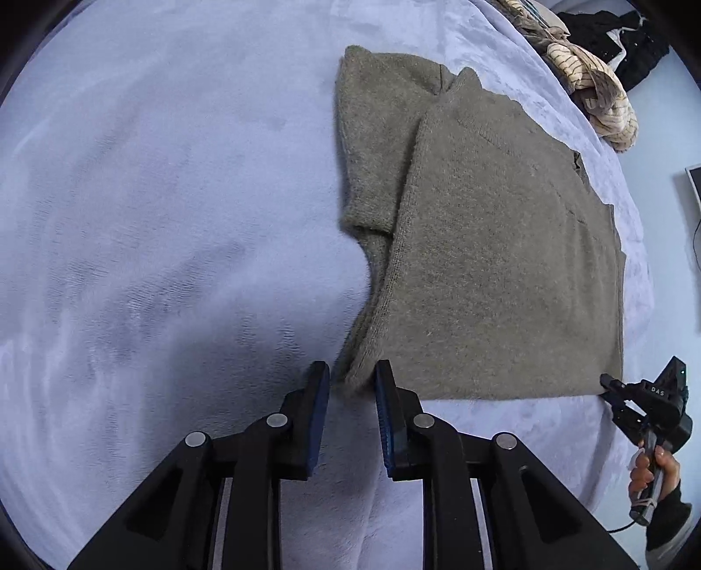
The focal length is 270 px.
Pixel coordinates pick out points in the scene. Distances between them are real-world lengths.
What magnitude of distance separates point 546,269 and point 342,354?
0.18 meters

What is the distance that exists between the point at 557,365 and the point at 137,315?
307mm

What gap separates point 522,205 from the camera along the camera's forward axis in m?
0.18

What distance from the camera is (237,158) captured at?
0.12m

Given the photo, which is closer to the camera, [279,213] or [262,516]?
[262,516]

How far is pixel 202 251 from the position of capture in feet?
0.36

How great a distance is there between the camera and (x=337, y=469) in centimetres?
12.2

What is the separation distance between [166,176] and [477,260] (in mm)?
187

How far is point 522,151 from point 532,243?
10.4cm

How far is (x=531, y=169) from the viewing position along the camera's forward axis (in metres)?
0.20

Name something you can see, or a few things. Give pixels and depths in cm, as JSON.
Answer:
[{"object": "olive knit sweater", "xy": [482, 245], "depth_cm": 15.9}, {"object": "lavender bed blanket", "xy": [153, 219], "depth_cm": 10.3}]

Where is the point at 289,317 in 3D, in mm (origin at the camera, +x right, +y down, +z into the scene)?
(-29, 10, 123)

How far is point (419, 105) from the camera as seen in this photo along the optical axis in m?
0.17

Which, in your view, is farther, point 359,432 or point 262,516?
point 359,432

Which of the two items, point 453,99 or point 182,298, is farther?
point 453,99

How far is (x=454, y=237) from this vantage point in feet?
0.50

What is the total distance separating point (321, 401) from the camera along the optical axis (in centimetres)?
9.3

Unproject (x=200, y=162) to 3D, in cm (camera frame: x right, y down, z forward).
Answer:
(-8.0, -7.0, 11.5)
